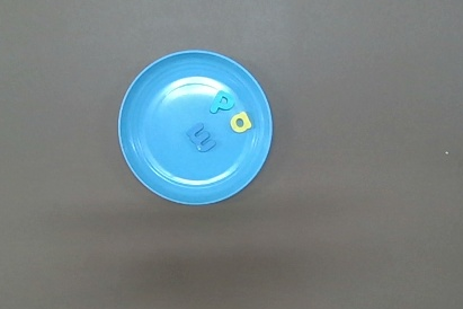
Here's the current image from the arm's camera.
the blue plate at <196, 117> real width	19.7 cm
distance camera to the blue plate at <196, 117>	57.6 cm
